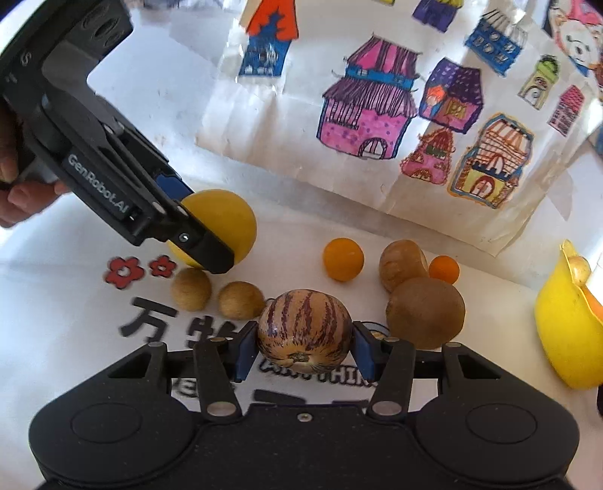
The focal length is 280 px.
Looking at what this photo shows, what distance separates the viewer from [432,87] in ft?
0.615

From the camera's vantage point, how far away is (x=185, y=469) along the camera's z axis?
0.037m

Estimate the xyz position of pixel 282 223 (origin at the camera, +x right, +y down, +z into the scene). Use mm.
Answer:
(-21, -34, 266)

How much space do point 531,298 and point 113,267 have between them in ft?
1.637

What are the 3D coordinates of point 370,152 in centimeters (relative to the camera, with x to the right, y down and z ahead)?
(5.9, -9.6, 23.7)

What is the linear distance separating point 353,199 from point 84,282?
25.0 centimetres

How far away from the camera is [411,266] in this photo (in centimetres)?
21.9

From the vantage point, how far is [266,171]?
0.264 m

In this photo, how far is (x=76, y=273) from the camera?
159mm

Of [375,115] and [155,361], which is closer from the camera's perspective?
[155,361]

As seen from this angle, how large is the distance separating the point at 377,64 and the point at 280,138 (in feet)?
0.352

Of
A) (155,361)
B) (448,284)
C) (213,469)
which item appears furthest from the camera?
(448,284)

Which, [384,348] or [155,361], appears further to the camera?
[384,348]

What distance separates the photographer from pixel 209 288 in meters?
0.175

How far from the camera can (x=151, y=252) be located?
0.196 metres

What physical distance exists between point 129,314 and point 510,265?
1.418ft

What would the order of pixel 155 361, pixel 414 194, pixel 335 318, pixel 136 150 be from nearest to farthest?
pixel 155 361
pixel 335 318
pixel 136 150
pixel 414 194

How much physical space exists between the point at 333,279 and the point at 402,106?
16.2cm

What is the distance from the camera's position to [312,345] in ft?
0.391

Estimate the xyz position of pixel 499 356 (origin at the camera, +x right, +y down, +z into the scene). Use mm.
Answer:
(198, 99, 224)

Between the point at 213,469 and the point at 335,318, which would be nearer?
the point at 213,469

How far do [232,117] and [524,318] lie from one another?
407mm

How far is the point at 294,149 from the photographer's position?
237 mm
